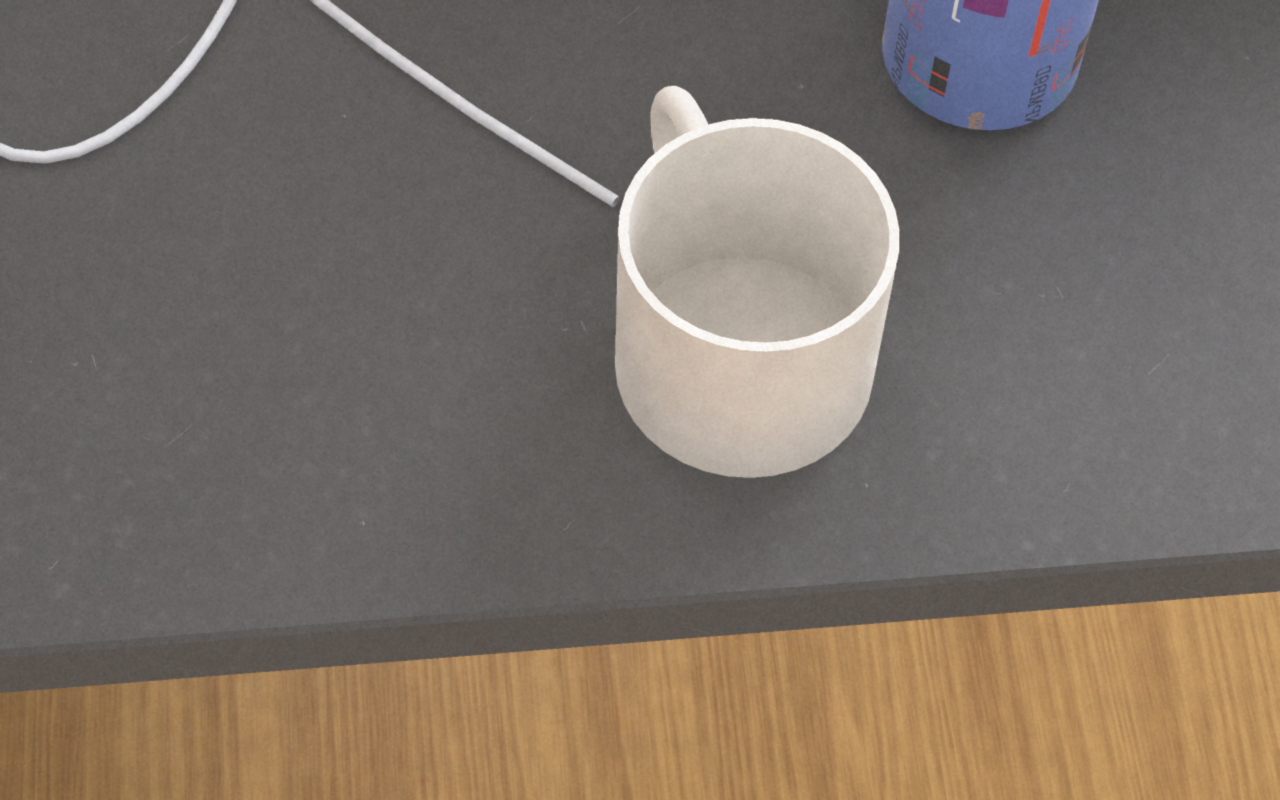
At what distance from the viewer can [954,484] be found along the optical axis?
811 mm

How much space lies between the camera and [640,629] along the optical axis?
802 millimetres

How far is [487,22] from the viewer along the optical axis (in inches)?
35.59

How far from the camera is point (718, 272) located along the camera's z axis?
33.30 inches

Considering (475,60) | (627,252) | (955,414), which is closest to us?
(627,252)

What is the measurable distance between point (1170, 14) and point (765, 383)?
0.845 ft

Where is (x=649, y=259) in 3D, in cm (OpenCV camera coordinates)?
(0.3, -4.6, 82.1)

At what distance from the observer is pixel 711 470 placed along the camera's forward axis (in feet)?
2.66

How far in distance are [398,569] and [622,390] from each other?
3.75 inches

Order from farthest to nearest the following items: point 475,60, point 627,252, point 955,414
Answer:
point 475,60 > point 955,414 > point 627,252

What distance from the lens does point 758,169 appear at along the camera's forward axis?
805 millimetres

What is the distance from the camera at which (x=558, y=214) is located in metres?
0.86

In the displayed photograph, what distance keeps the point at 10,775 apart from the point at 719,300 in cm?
99.9

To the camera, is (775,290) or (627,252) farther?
(775,290)

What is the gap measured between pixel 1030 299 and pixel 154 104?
31.3 centimetres

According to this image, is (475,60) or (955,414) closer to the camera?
(955,414)

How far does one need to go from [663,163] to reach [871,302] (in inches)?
3.22

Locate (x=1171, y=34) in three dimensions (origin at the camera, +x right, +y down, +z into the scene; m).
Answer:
(0.193, -0.133, 0.908)

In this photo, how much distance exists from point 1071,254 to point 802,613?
16.2cm

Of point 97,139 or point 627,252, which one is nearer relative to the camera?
point 627,252

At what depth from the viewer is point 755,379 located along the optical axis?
75.7 cm

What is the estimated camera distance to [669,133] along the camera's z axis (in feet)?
2.72

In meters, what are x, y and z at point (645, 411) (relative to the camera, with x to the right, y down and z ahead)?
(0.002, 0.004, 0.805)
